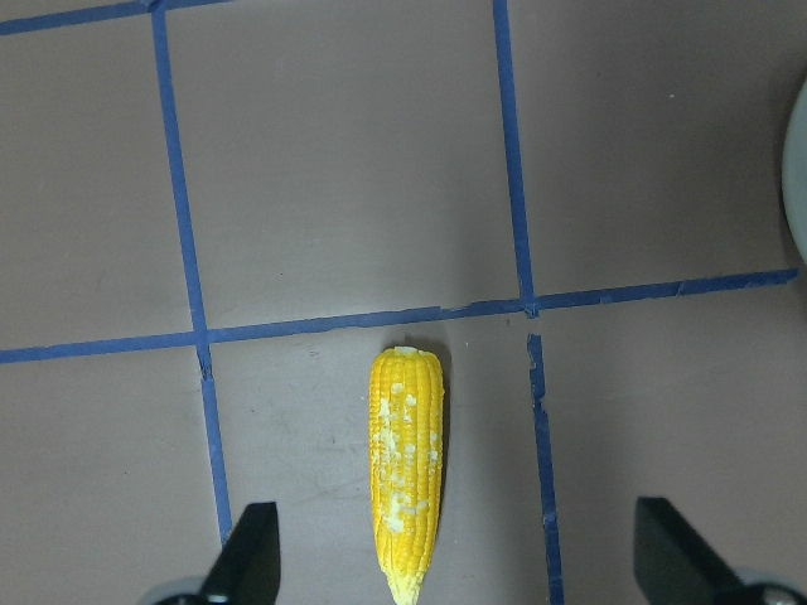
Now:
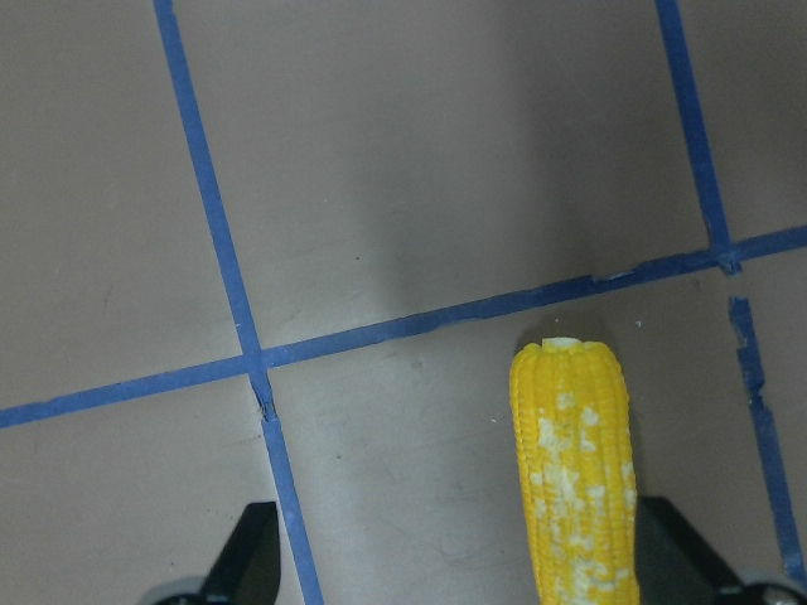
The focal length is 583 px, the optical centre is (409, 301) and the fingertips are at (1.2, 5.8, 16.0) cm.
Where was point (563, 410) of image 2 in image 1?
[394, 394]
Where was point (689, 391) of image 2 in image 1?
[494, 393]
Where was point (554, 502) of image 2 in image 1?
[384, 453]
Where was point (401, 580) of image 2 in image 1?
[286, 501]
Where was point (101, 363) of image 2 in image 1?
[90, 325]
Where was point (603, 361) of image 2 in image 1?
[426, 365]
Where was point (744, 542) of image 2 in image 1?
[518, 500]
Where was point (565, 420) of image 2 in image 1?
[395, 400]
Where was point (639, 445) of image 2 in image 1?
[457, 425]
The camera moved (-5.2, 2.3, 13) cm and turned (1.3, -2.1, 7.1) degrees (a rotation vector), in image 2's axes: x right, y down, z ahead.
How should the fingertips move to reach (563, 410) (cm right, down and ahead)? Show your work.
In image 1: (394, 394)
Lens distortion: small
With the camera's turn undone = (394, 394) rotated by (-1.3, 2.1, -7.1) degrees = (428, 407)
Shift in x = 428 - 563 = -135 px
Pixels from centre = 428 - 409 = 19 px
Depth = (focal length * move right - pixels from centre * move ahead) / shift = (583 * (-5.2) - 19 * 13) / (-135) = (-3031.6 - 247) / (-135) = -3278.6 / (-135) = 24.3 cm
Right of the camera = (x - centre x) * depth / focal length = (563 - 409) * 24.3 / 583 = 6.4 cm
Down from the camera = (y - centre y) * depth / focal length = (410 - 301) * 24.3 / 583 = 4.5 cm
From the fingertips = (right, down, depth) - fingertips = (6.4, 4.5, 24.3) - (1.2, 5.8, 16.0) = (5.2, -1.3, 8.3) cm
If I closed now, would that point be between the fingertips? no
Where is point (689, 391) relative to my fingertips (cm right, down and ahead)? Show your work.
In image 1: (494, 393)
Lens distortion: small
With the camera's turn undone = (494, 393) rotated by (-1.3, 2.1, -7.1) degrees = (528, 395)
Shift in x = 528 - 689 = -161 px
Pixels from centre = 528 - 409 = 119 px
Depth = (focal length * move right - pixels from centre * move ahead) / shift = (583 * (-5.2) - 119 * 13) / (-161) = (-3031.6 - 1547) / (-161) = -4578.6 / (-161) = 28.4 cm
Right of the camera = (x - centre x) * depth / focal length = (689 - 409) * 28.4 / 583 = 13.6 cm
Down from the camera = (y - centre y) * depth / focal length = (391 - 301) * 28.4 / 583 = 4.4 cm
From the fingertips = (right, down, depth) - fingertips = (13.6, 4.4, 28.4) - (1.2, 5.8, 16.0) = (12.4, -1.4, 12.4) cm
If I closed now, would that point be between the fingertips? no
